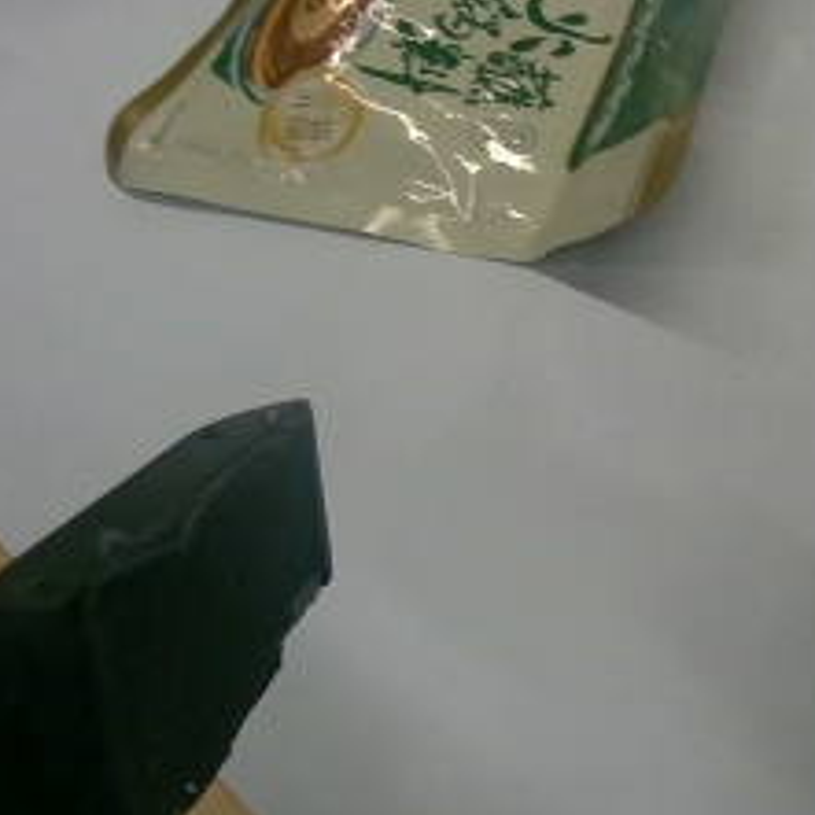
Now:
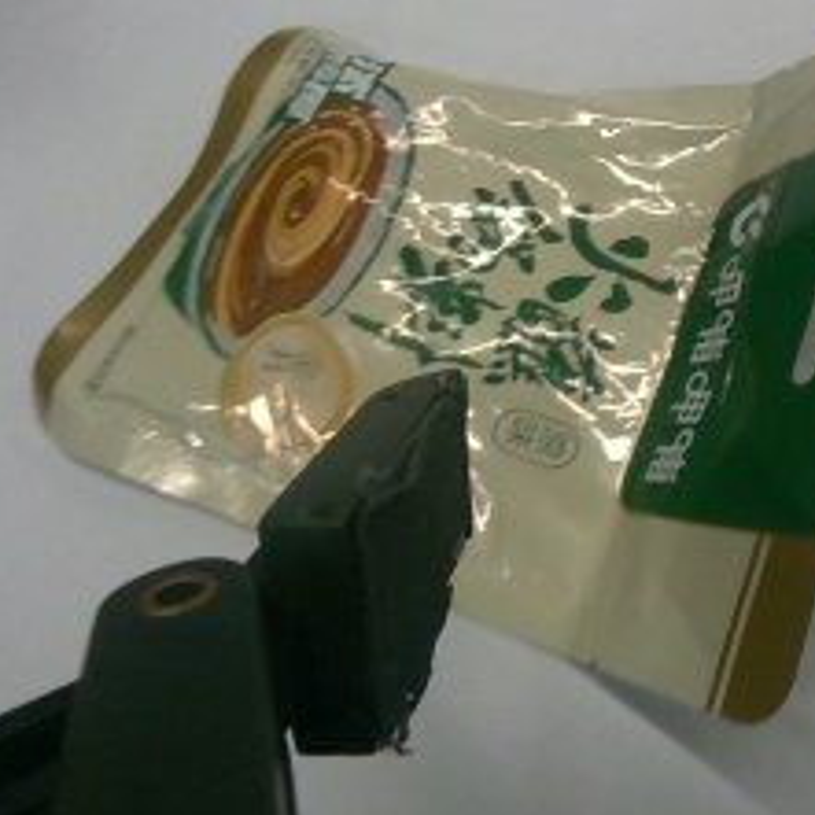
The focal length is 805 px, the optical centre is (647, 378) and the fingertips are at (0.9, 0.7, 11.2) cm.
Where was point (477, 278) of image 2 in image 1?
[456, 42]
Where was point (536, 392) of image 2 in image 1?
[504, 109]
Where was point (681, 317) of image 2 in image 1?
[612, 58]
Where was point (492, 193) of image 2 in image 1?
out of view
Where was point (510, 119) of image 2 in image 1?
out of view
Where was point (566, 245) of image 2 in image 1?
[524, 20]
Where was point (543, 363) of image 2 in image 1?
[509, 90]
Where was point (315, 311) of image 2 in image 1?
[331, 65]
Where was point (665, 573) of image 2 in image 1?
[598, 175]
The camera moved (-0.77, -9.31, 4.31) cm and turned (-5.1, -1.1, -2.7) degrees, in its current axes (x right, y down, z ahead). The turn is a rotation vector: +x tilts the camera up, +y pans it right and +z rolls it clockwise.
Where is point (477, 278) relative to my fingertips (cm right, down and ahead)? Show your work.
Match in image 1: (456, 42)
Lens distortion: small
Without the rotation = (456, 42) rotated by (5.1, 1.1, 2.7) degrees = (483, -53)
Shift in y = -53 − 278 = -331 px
Pixels from centre = -53 − 378 = -431 px
Depth = (focal length × move down − pixels from centre × move ahead) / shift = (805 × (-9.31) − (-431) × 4.31) / (-331) = (-7494.55 − (-1857.61)) / (-331) = -5636.94 / (-331) = 17.0 cm
Right of the camera = (x − centre x) × depth / focal length = (477 − 647) × 17.0 / 805 = -3.6 cm
Down from the camera = (y − centre y) × depth / focal length = (278 − 378) × 17.0 / 805 = -2.1 cm
Offset = (right, down, depth) − fingertips = (-3.6, -2.1, 17.0) − (0.9, 0.7, 11.2) = (-4.5, -2.8, 5.8) cm
Between the fingers? no
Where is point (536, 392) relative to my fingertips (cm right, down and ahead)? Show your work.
Match in image 1: (504, 109)
Lens distortion: small
Without the rotation = (504, 109) rotated by (5.1, 1.1, 2.7) degrees = (530, 21)
Shift in y = 21 − 392 = -371 px
Pixels from centre = 21 − 378 = -357 px
Depth = (focal length × move down − pixels from centre × move ahead) / shift = (805 × (-9.31) − (-357) × 4.31) / (-371) = (-7494.55 − (-1538.67)) / (-371) = -5955.88 / (-371) = 16.1 cm
Right of the camera = (x − centre x) × depth / focal length = (536 − 647) × 16.1 / 805 = -2.2 cm
Down from the camera = (y − centre y) × depth / focal length = (392 − 378) × 16.1 / 805 = 0.3 cm
Offset = (right, down, depth) − fingertips = (-2.2, 0.3, 16.1) − (0.9, 0.7, 11.2) = (-3.1, -0.4, 4.9) cm
Between the fingers? no
